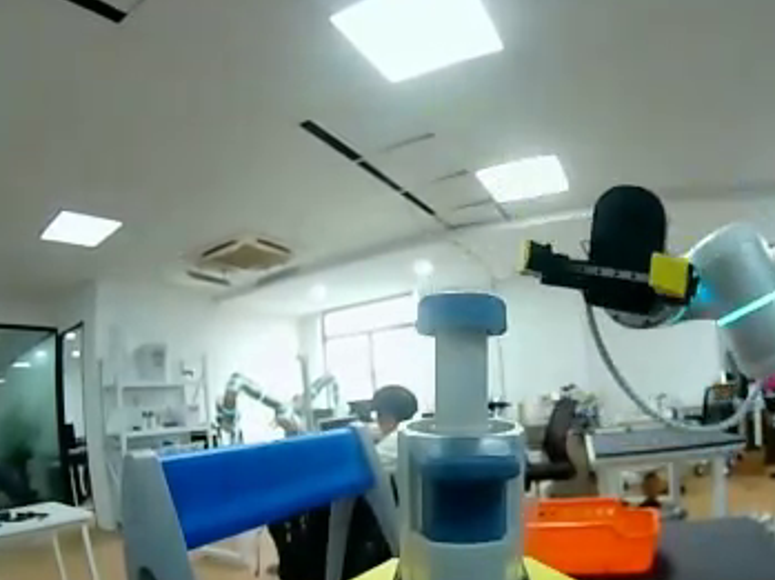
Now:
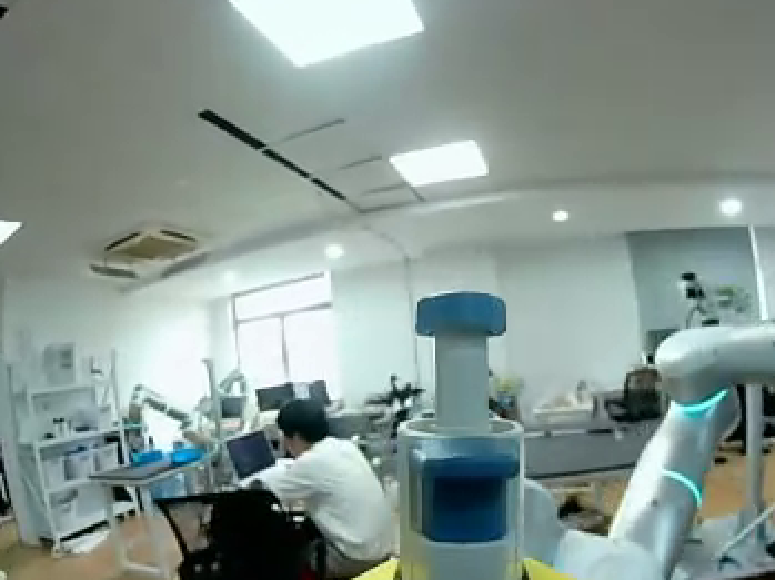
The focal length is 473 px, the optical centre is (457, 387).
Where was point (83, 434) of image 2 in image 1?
[170, 429]
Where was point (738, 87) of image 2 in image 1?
out of view
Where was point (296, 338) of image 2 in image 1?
[383, 356]
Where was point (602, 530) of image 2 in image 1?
[681, 521]
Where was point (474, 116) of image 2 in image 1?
[550, 129]
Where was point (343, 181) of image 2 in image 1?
[432, 195]
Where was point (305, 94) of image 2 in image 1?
[397, 108]
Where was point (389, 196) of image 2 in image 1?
[476, 212]
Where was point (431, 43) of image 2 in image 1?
[510, 60]
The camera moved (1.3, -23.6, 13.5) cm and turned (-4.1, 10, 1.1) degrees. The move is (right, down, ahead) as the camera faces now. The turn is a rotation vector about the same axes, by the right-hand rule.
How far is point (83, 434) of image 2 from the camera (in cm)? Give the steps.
In image 1: (170, 429)
Lens distortion: too large to triangulate
Estimated depth ≈ 350.8 cm
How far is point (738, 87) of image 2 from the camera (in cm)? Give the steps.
In image 1: out of view, so can't triangulate
Estimated depth ≈ 196.7 cm
